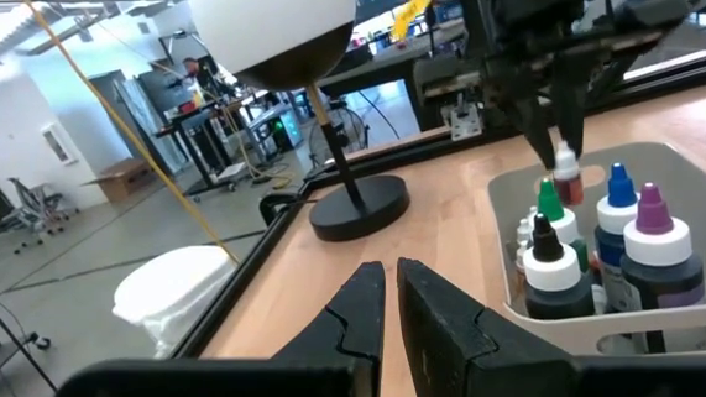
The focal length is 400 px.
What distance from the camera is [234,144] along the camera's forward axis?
488.9 cm

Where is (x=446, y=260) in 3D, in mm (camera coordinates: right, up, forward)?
(101, -67, 434)

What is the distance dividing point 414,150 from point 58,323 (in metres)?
3.250

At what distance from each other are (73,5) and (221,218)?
3.465 meters

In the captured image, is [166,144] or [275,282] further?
[166,144]

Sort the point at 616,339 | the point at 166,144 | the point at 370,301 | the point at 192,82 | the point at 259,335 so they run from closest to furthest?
the point at 370,301, the point at 616,339, the point at 259,335, the point at 192,82, the point at 166,144

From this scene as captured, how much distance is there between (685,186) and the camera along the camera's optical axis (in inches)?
11.50

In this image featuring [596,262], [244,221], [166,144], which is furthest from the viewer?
[166,144]

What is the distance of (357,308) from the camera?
0.245ft

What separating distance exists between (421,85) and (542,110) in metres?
0.089

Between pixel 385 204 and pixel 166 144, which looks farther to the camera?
pixel 166 144

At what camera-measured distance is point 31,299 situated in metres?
3.521

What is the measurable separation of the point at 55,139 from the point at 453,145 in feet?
21.336

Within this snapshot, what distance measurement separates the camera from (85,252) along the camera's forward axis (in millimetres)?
4230

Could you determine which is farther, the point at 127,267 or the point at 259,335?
the point at 127,267

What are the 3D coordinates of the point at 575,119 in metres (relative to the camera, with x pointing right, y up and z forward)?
(0.159, 0.057, 0.287)

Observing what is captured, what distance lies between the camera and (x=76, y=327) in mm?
2692

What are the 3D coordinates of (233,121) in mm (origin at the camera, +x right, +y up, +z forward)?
(-1374, 877, 4571)

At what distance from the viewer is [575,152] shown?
0.944 feet

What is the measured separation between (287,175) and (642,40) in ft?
12.413

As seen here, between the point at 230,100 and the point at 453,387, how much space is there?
474.5 cm

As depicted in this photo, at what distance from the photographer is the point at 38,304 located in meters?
3.358

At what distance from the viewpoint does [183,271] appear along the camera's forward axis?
1.293 m
